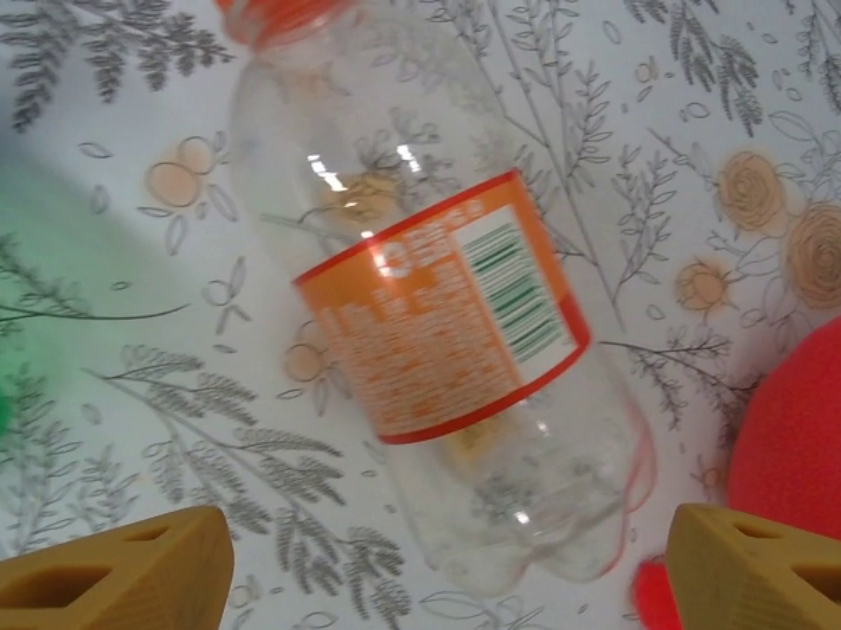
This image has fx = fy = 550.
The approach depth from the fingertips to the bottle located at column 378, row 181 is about 4 centimeters.
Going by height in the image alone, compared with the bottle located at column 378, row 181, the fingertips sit lower.
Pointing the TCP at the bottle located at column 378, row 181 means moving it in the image up.
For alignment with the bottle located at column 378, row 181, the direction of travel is left.
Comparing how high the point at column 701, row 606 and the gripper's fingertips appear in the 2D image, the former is lower.
